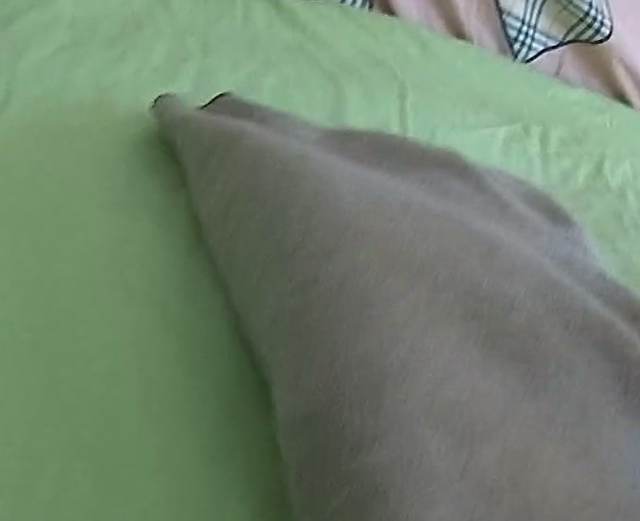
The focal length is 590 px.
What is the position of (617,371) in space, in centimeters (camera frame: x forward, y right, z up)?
(24.4, 13.7, -4.6)

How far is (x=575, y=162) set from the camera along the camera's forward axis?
1.908 ft

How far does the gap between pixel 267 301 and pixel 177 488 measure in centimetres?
8.3

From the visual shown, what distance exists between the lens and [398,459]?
180 mm

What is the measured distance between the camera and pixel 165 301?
25.7cm

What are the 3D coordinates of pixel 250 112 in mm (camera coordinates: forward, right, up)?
(356, -43, 93)

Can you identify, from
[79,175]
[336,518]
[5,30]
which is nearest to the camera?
[336,518]

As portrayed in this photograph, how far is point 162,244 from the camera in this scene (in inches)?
11.27

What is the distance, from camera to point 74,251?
0.870ft

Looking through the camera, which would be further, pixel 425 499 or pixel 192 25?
pixel 192 25

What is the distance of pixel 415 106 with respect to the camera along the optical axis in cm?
52.2

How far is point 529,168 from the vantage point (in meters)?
0.525

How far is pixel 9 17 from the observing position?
43.1 cm

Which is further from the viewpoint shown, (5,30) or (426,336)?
(5,30)

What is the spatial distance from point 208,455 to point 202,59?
14.02 inches

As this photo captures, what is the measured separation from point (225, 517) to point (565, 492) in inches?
5.01

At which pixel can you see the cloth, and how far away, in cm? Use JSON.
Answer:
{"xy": [444, 366], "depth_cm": 21.1}

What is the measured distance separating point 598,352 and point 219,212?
190 millimetres
